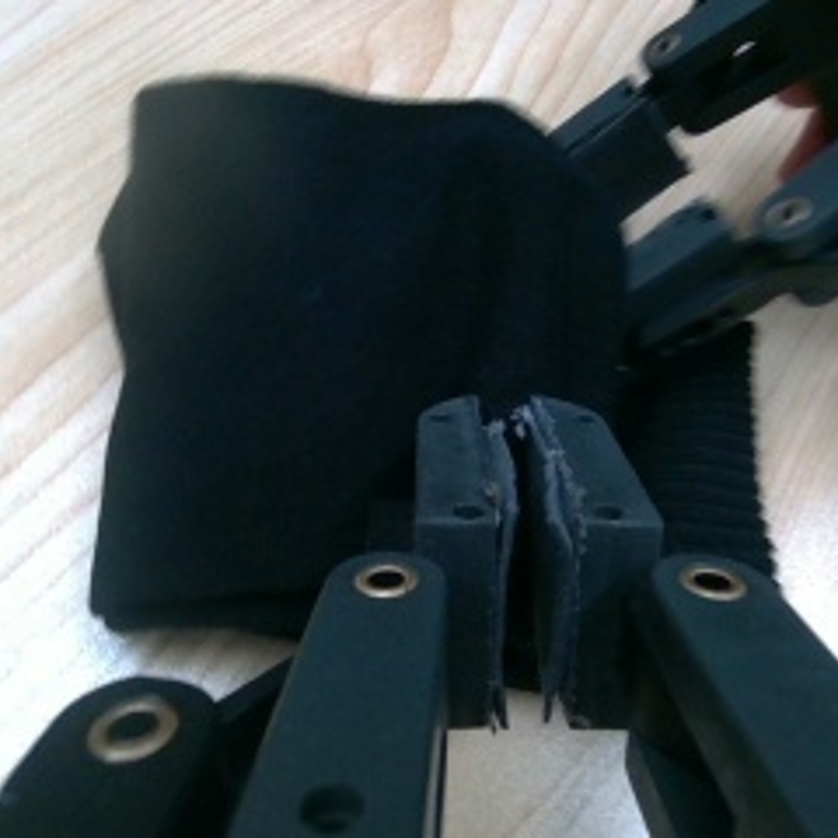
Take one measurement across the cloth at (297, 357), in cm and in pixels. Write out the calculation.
Actual span ≈ 7.7 cm
Endpoints: (121, 354), (617, 365)
Span in the image = √((617 − 121)² + (365 − 354)²) = 496 px
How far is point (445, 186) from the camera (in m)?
0.111
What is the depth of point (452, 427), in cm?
9.5
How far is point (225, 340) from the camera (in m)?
0.105
